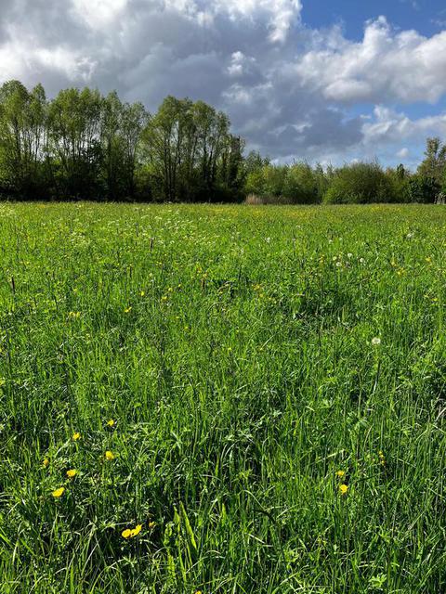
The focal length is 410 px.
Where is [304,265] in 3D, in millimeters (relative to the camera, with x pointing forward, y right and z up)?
(5934, 1180, 452)

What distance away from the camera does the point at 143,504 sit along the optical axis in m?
1.99

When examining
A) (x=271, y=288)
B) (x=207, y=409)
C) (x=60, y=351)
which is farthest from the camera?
(x=271, y=288)

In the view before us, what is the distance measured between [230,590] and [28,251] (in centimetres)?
704

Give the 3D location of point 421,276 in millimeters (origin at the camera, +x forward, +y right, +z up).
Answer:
(5832, 2829, 298)

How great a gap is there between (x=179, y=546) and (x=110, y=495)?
465 mm

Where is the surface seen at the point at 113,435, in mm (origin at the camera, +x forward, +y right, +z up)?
(2311, -617, -785)

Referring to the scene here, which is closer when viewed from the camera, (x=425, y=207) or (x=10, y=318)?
(x=10, y=318)

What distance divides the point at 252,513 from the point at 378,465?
0.72 meters

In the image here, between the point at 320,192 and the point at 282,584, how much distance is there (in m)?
68.7

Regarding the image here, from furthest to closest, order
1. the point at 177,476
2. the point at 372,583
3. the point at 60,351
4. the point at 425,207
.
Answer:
the point at 425,207
the point at 60,351
the point at 177,476
the point at 372,583

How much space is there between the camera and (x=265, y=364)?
10.3 ft

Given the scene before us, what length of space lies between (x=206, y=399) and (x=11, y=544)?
1321mm

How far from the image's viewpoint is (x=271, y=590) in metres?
1.61

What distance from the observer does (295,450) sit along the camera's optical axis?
7.97ft

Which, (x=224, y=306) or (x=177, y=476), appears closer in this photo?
(x=177, y=476)

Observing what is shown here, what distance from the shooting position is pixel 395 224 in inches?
559

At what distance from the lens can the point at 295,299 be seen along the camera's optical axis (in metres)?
4.80

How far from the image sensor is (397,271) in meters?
6.07

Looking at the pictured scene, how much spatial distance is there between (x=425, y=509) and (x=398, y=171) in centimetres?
8029

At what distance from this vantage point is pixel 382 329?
12.9 feet

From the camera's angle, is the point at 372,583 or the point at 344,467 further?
the point at 344,467

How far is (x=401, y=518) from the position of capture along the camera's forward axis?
191cm
